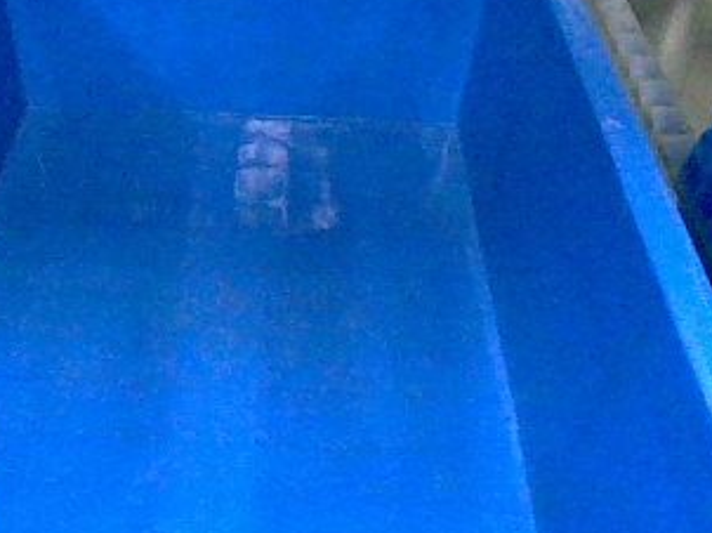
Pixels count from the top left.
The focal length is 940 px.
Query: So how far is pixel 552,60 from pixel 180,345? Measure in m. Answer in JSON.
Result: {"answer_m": 0.255}
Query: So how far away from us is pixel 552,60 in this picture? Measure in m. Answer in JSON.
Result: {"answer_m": 0.501}
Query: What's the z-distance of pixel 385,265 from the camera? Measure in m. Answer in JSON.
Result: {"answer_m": 0.595}
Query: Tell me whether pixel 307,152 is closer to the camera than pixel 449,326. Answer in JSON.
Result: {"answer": false}
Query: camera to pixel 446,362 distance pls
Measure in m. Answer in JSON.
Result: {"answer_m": 0.539}
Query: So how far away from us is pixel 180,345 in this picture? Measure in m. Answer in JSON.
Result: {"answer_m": 0.528}
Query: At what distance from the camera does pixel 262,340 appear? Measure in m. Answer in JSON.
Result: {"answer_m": 0.538}
